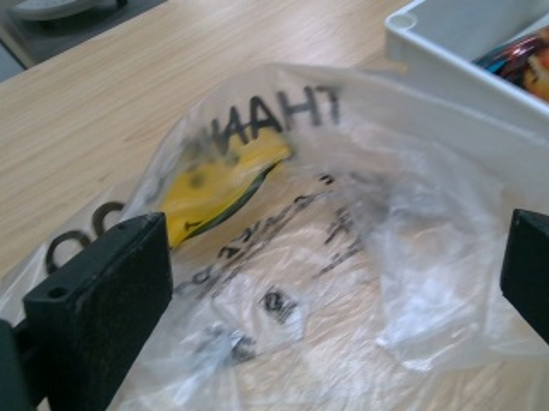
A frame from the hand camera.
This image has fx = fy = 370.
Q: Is the spot at pixel (x=126, y=216) less than 30 cm from the camera? Write 1 for yes and 0 for no.
A: 1
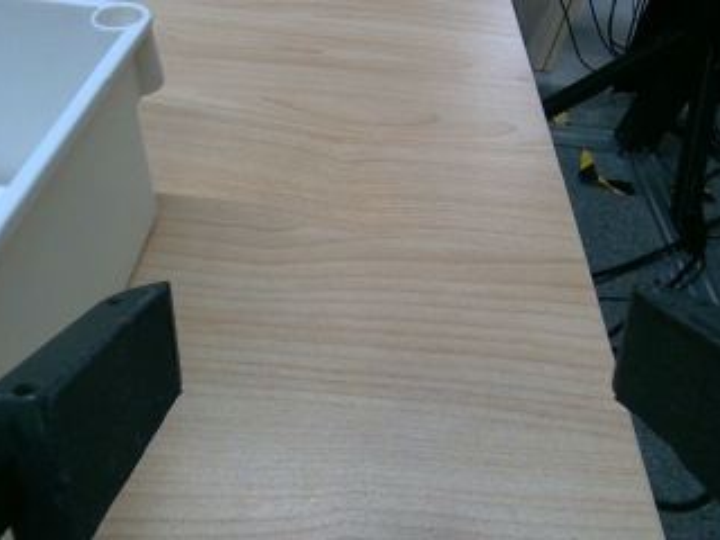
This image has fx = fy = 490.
Q: Is the spot at pixel (x=480, y=140) less than 50 cm from the camera? Write 1 for yes and 0 for no.
A: 1
